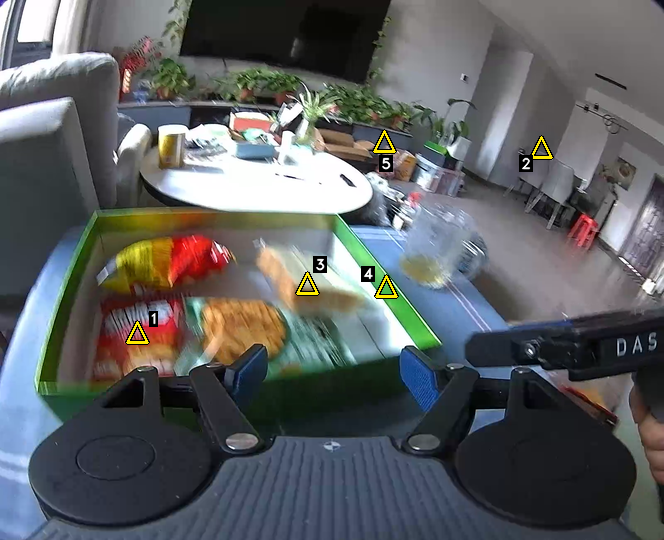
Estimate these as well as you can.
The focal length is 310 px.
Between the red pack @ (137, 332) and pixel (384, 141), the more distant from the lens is pixel (384, 141).
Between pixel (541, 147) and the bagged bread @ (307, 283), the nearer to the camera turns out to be the bagged bread @ (307, 283).
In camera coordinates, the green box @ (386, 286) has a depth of 27.4 cm.
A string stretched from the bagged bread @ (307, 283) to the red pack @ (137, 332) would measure 14.2 cm.
